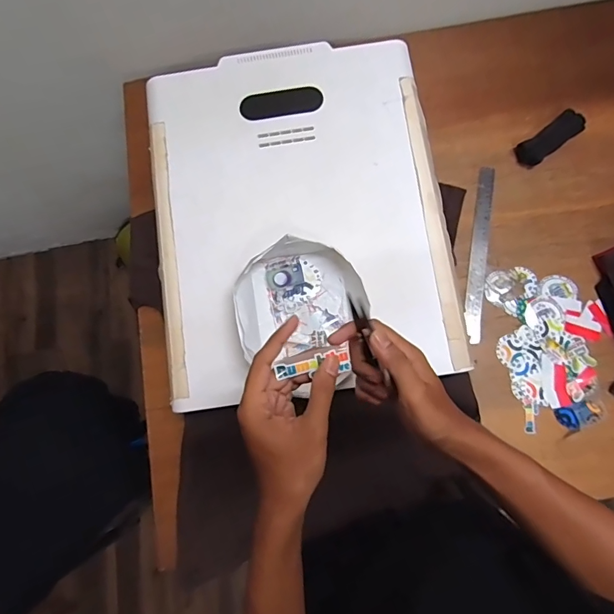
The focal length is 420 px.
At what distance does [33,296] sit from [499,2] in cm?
196.2

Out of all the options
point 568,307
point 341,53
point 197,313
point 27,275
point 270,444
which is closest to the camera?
point 270,444

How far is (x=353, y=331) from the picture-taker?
392 mm

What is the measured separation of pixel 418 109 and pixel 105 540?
1.459 meters

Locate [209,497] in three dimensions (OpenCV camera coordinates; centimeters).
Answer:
(-15.0, 29.4, 64.8)

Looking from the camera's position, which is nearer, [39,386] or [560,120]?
[560,120]

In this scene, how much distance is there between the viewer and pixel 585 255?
28.95 inches

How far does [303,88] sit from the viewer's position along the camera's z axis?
62.2cm

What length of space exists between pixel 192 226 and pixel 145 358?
27.2cm

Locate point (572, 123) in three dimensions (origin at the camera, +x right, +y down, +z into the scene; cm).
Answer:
(47.6, -32.9, 75.4)

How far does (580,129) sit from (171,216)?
731mm

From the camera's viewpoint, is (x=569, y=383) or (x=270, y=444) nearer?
(x=270, y=444)

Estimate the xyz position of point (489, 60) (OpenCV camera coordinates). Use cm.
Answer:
(35.7, -48.2, 82.3)

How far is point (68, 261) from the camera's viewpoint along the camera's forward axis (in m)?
1.644

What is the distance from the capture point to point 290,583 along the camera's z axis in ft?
1.134

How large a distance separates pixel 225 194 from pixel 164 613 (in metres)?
1.422

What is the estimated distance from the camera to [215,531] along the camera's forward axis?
64.3 centimetres

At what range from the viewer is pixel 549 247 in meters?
0.738

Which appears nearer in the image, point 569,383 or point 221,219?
point 221,219

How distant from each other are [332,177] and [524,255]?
38.8 centimetres

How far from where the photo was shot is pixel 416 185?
1.923 ft

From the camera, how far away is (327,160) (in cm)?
60.2

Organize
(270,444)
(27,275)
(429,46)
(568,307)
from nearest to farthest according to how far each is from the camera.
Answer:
(270,444) → (568,307) → (429,46) → (27,275)
